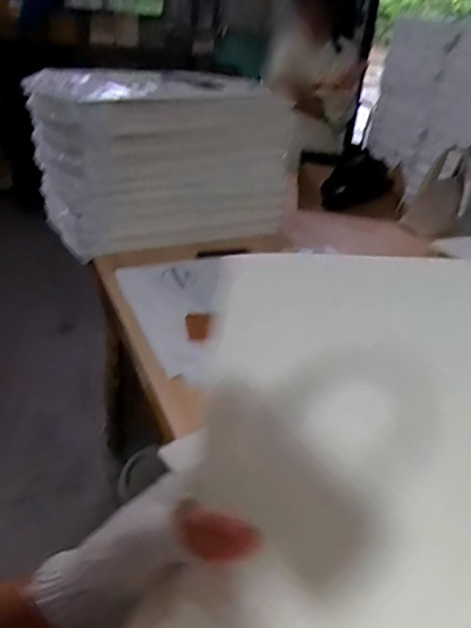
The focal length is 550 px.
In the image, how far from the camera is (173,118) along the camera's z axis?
1275mm

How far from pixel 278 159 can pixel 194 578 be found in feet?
4.40

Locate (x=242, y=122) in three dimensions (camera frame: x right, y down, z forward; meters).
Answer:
(0.019, -0.491, 1.400)

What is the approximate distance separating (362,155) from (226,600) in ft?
5.94

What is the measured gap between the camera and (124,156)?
1.23 m

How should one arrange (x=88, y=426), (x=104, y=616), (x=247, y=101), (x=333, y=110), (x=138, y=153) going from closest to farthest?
(x=104, y=616), (x=138, y=153), (x=247, y=101), (x=88, y=426), (x=333, y=110)

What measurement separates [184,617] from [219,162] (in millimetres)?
1264

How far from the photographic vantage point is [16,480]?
5.421 ft

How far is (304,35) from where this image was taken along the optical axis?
2.06 meters

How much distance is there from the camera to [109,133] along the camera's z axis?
1162mm

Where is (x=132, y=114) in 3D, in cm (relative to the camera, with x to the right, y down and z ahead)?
(-22.8, -44.1, 120.5)

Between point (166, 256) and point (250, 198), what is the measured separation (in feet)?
0.92

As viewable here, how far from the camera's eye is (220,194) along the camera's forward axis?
1.45 meters

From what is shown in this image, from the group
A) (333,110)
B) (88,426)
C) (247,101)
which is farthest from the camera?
(333,110)

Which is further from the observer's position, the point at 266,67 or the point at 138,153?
the point at 266,67

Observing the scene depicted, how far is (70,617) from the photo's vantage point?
0.28 metres

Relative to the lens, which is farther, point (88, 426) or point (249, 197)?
point (88, 426)

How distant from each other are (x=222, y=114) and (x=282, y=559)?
123.6 cm

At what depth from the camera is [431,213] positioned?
173.4 centimetres

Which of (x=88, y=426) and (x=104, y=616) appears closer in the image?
(x=104, y=616)

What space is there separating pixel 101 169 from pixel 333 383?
1047 mm

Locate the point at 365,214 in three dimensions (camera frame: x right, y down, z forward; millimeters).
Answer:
(430, -327, 1804)

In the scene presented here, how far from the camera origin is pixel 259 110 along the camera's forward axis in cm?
143.4
